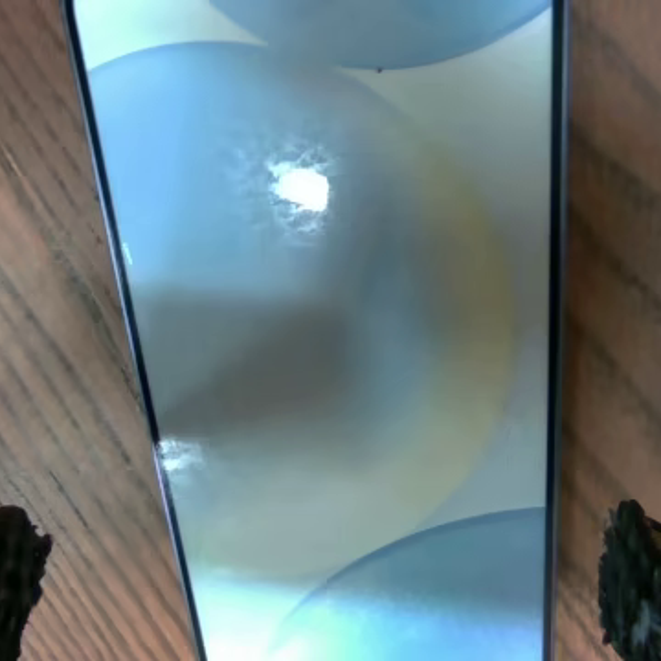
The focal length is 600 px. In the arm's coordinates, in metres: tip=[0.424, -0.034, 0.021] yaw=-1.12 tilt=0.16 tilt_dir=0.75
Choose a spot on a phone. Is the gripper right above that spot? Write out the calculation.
Phone: pixel (327, 331)
Going straight down, the gripper lands at: (330, 464)
Offset right in the picture ≈ -0.001 m
Offset up in the picture ≈ 0.027 m
Picture right, in the arm's axes = (cos(yaw), sin(yaw)) = (cos(-1.12), sin(-1.12)) = (0.436, -0.900)
Picture up, in the arm's axes = (-sin(yaw), cos(yaw)) = (0.900, 0.436)
Move = offset right × picture right + offset up × picture up = -0.001 × (0.436, -0.900) + 0.027 × (0.900, 0.436) = (0.024, 0.013) m
Target = tip + move = (0.424, -0.034) + (0.024, 0.013) = (0.448, -0.021) m
Length of the move = √(0.024² + 0.013²) = 0.027 m
Lined up (within 0.02 m)? 0.027 ≥ 0.02, so no
